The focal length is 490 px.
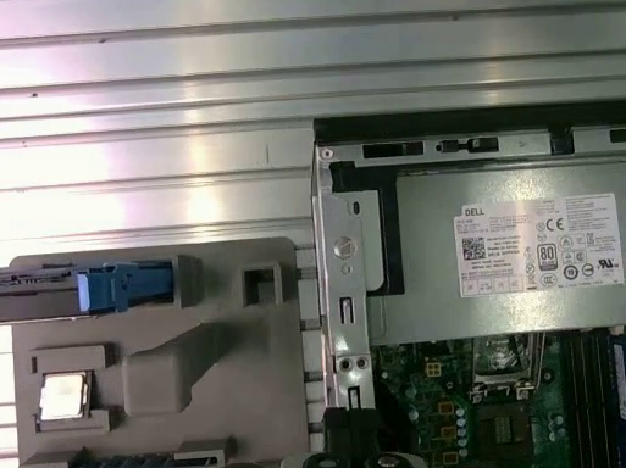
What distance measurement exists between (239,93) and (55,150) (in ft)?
0.501

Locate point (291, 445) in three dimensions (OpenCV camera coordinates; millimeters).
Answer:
(-17, 160, 362)

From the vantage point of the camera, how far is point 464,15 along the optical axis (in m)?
0.395

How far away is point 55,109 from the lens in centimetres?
38.6

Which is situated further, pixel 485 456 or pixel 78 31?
pixel 78 31

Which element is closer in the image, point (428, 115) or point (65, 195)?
point (428, 115)

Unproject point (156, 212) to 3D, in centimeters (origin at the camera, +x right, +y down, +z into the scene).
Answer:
(-12.2, -1.7, 38.1)

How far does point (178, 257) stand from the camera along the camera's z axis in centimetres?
33.4

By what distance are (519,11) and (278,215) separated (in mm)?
259

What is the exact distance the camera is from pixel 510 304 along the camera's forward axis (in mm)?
220

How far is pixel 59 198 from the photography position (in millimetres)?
381

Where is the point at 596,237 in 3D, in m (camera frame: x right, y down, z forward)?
(0.131, 0.001, 0.222)

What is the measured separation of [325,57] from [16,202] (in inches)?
10.63

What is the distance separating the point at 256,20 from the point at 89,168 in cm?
17.8

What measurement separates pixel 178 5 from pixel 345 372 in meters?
0.331

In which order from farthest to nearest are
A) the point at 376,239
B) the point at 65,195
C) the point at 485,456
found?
1. the point at 65,195
2. the point at 485,456
3. the point at 376,239

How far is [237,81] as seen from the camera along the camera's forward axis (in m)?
0.389

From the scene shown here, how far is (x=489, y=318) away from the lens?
0.719ft

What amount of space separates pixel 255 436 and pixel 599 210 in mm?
279

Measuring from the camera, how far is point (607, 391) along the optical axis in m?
0.350

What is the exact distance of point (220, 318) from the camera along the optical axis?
0.368 meters

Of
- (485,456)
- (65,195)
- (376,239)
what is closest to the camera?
(376,239)
